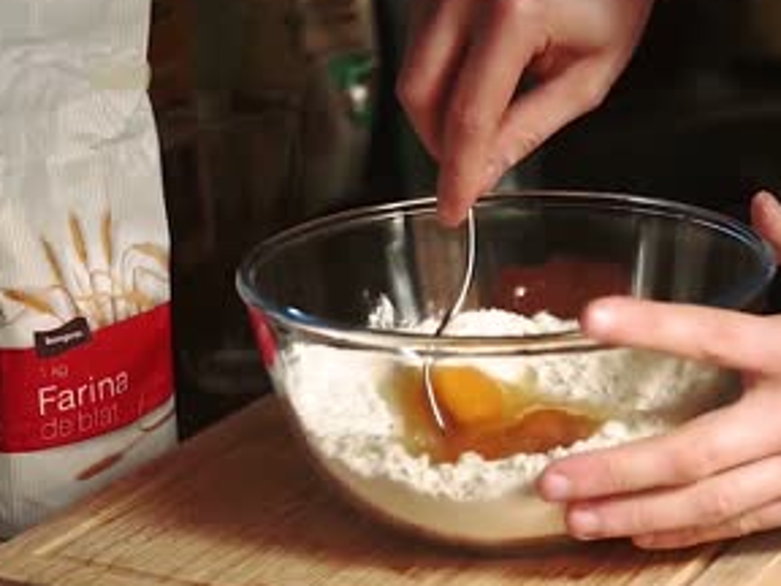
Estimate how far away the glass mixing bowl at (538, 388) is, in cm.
107.8
